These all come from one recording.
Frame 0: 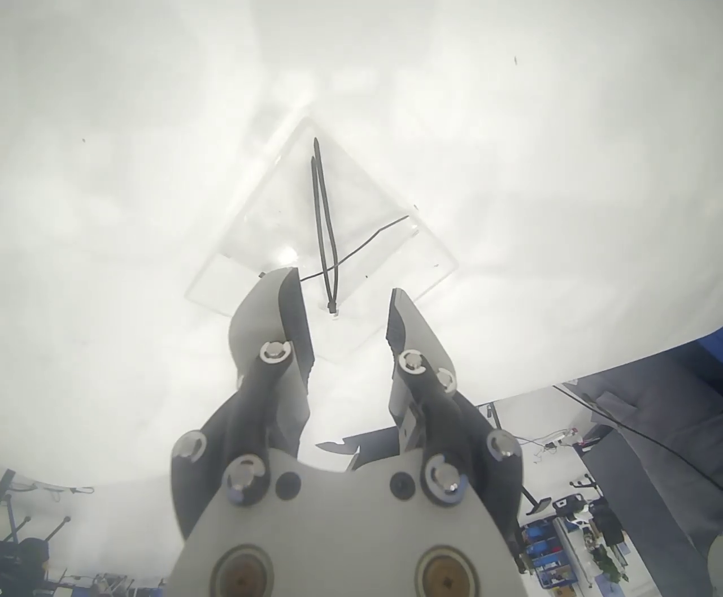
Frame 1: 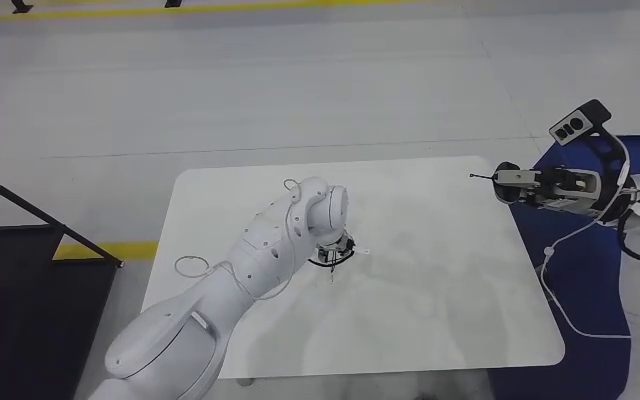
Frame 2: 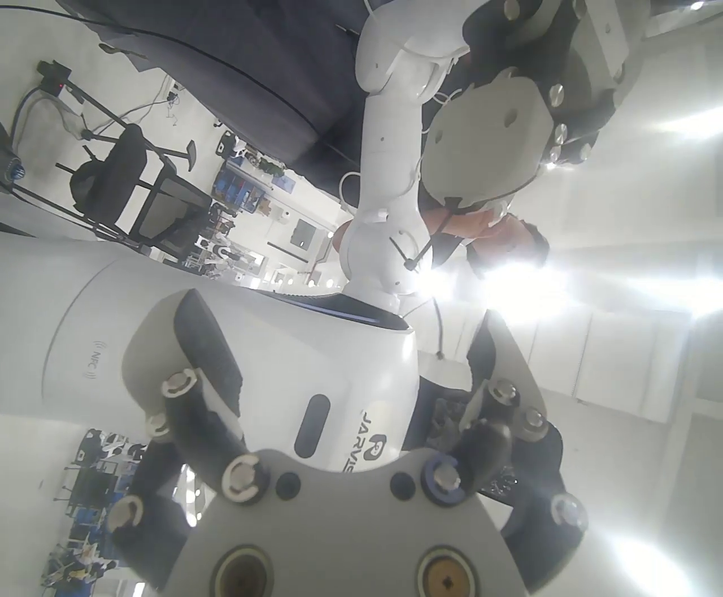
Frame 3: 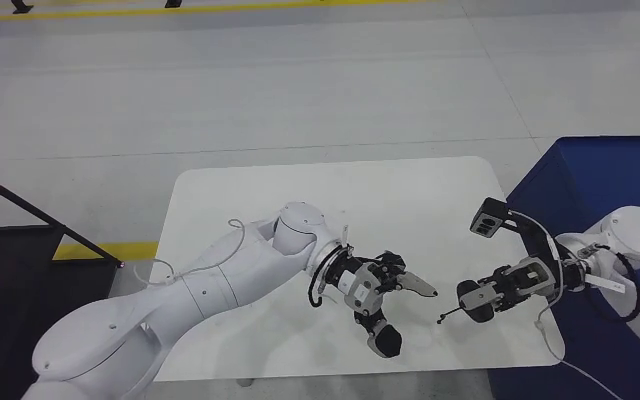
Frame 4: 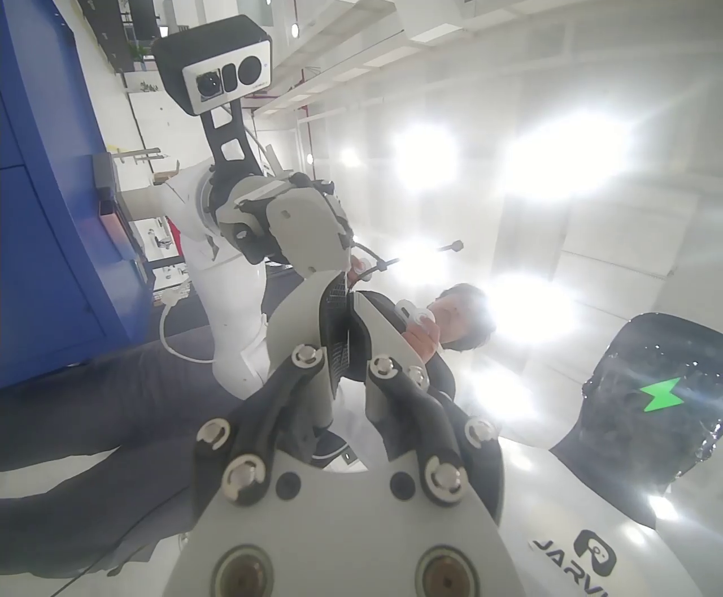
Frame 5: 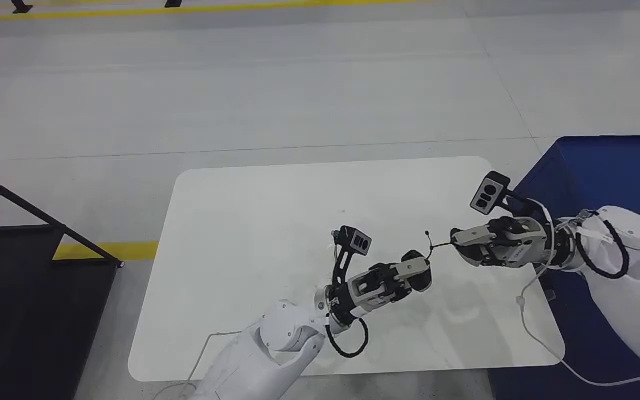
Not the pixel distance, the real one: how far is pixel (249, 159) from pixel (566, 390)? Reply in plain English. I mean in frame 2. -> roughly 724.6 centimeters
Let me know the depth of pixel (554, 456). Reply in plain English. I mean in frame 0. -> That's 256.9 centimeters.
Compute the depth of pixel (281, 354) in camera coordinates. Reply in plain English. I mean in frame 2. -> That's 29.0 centimeters.
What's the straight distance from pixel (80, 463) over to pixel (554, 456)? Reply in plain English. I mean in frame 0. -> My estimate is 356.1 centimeters.
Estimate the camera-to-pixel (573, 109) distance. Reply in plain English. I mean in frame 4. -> Close to 394.8 centimeters.
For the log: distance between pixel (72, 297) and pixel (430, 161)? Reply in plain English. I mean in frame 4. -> The distance is about 635.1 centimeters.
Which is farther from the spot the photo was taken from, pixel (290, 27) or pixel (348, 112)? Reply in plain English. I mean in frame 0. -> Pixel (348, 112), it's more distant.
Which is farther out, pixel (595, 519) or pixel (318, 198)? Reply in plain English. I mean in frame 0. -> The more distant is pixel (595, 519).
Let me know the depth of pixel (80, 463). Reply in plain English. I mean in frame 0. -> Somewhere near 29.1 centimeters.
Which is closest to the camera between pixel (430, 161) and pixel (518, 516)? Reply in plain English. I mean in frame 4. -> Pixel (518, 516) is nearer.
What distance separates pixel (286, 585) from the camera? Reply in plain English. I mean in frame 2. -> Depth: 4.4 centimeters.
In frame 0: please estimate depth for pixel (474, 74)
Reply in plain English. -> Looks like 11.4 centimeters.
